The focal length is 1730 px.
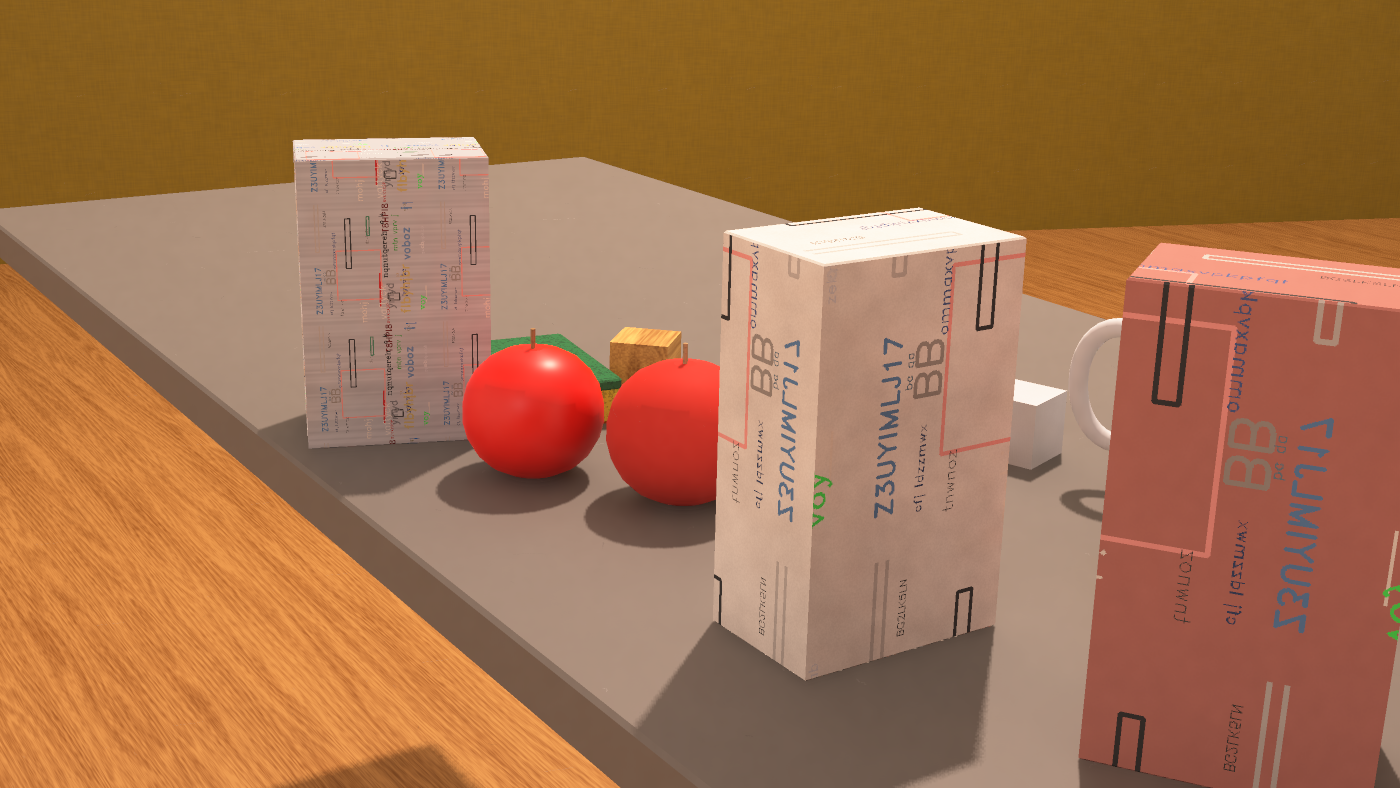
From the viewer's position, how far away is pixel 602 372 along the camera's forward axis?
38.62 inches

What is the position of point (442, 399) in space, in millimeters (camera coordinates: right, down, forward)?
(-139, 3, 932)

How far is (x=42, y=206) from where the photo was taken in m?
1.50

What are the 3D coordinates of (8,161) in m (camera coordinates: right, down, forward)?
(-1.611, -0.542, 4.036)

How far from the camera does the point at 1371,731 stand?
0.58m

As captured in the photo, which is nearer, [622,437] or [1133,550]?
[1133,550]

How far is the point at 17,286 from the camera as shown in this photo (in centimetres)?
390.5

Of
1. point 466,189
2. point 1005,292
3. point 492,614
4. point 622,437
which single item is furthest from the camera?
point 466,189

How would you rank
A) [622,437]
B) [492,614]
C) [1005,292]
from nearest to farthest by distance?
[1005,292] → [492,614] → [622,437]

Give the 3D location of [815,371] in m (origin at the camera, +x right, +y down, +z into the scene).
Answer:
(0.043, -0.008, 0.643)

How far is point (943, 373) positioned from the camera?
26.65 inches

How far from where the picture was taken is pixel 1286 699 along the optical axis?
0.59 meters

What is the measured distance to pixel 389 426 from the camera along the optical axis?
0.93 metres

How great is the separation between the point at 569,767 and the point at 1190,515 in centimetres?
143.8

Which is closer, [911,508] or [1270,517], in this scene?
[1270,517]

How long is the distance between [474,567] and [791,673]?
169 mm

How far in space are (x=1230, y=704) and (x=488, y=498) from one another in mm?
394

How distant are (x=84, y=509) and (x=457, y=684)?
842 mm

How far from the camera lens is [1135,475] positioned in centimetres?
59.0

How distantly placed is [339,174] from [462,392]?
13.4 cm

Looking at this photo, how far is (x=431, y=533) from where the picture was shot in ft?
2.68

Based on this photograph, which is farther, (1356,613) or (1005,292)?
(1005,292)

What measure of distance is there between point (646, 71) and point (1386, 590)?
389.4 centimetres
